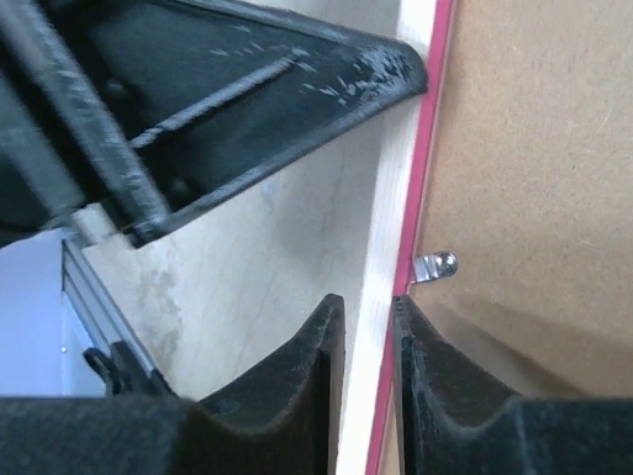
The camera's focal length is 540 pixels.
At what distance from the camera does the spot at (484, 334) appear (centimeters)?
15.8
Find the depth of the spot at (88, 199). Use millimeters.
148
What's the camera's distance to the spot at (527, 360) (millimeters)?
146
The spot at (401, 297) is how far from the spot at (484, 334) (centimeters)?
3.3
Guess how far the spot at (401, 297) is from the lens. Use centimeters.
14.6
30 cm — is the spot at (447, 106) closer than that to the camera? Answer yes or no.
Yes.
